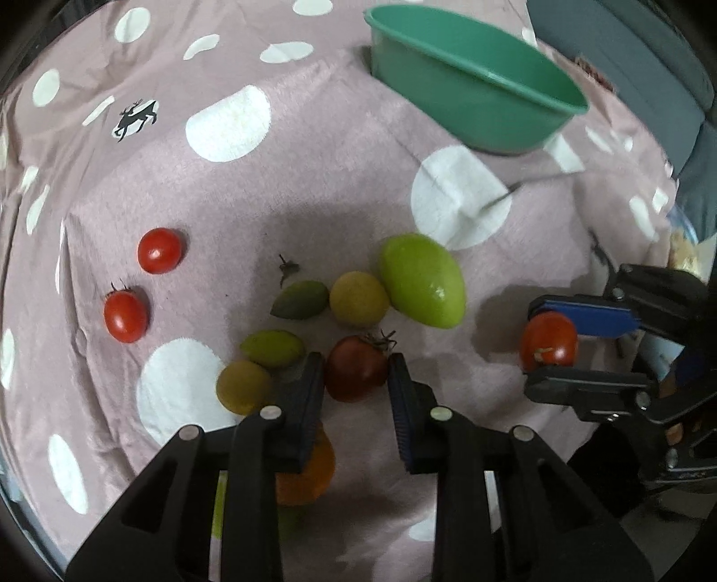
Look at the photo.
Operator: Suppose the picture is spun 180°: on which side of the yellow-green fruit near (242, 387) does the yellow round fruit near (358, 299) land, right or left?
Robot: left
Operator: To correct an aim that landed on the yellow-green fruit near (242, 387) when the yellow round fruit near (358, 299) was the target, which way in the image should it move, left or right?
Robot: right
